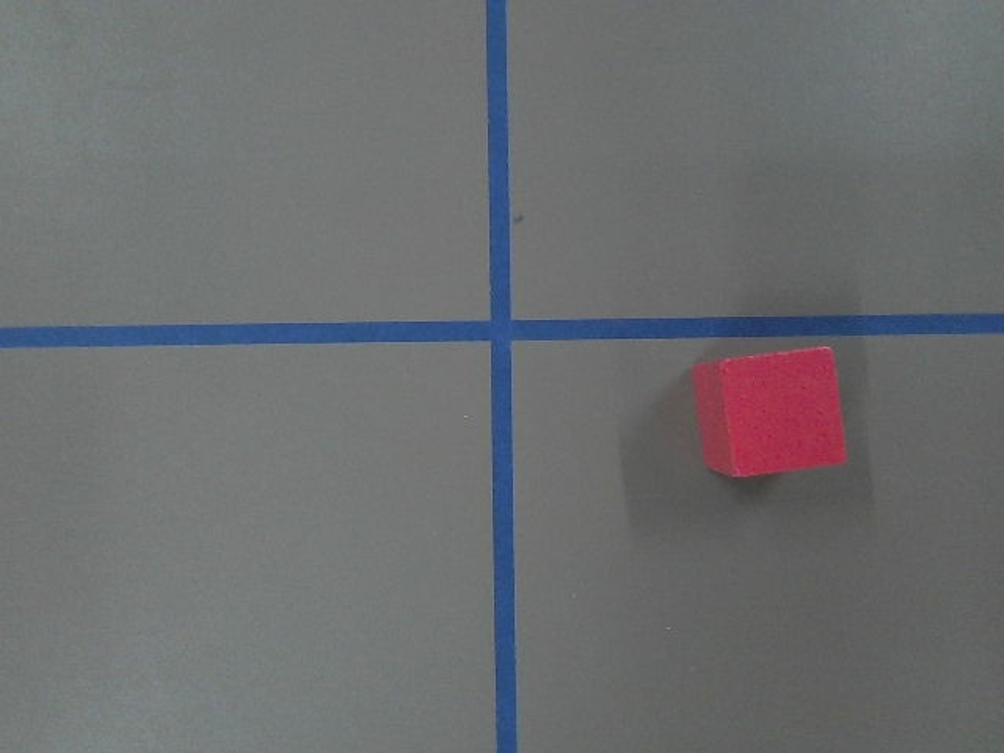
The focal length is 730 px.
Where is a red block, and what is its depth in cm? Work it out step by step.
Pixel: (769, 408)
Edges: (700, 422), (840, 404)
Apparent size = √((840 − 700)² + (422 − 404)²) = 141 px
Actual size ≈ 6.2 cm
Depth = focal length × actual size ÷ apparent size = 730 × 6.2 ÷ 141 = 32.1 cm
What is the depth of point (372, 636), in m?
0.358
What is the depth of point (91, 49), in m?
0.365
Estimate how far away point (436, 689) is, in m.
0.357
